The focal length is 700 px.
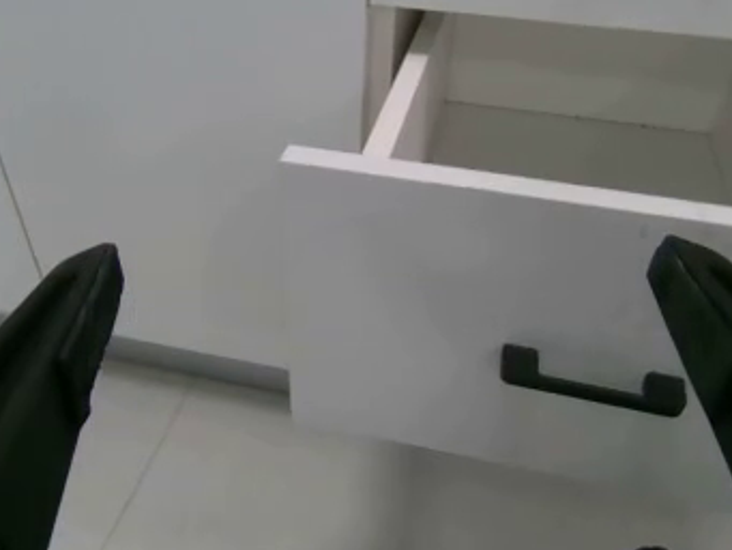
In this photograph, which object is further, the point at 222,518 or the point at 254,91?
the point at 222,518

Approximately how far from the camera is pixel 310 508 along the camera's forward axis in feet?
2.540

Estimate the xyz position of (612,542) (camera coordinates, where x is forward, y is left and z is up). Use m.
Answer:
(0.758, -0.273, -0.297)

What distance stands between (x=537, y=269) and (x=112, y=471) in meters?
0.630

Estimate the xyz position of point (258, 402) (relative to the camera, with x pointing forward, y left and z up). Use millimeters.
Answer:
(874, 136, -164)

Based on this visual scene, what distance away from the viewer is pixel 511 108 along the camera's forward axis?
747mm

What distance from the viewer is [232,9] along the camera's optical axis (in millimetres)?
565

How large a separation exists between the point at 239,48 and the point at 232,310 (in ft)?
0.955

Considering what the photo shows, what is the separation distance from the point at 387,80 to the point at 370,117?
0.035 metres

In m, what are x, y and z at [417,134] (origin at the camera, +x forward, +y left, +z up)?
(0.564, -0.041, 0.111)

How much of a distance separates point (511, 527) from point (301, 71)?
1.750 ft

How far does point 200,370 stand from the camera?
2.935ft

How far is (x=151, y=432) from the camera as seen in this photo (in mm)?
836

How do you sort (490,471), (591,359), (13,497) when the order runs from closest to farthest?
1. (13,497)
2. (591,359)
3. (490,471)

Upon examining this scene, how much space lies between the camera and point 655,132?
2.342 ft

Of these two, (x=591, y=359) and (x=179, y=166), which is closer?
(x=591, y=359)

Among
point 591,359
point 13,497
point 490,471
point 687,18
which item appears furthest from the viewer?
point 490,471

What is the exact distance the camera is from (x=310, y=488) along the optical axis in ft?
2.599

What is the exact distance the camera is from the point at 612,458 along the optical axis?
43.4cm

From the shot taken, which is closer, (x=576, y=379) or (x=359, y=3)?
(x=576, y=379)

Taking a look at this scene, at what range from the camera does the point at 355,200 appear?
1.153 feet

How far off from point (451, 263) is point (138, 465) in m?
0.587

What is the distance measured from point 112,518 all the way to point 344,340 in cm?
48.9
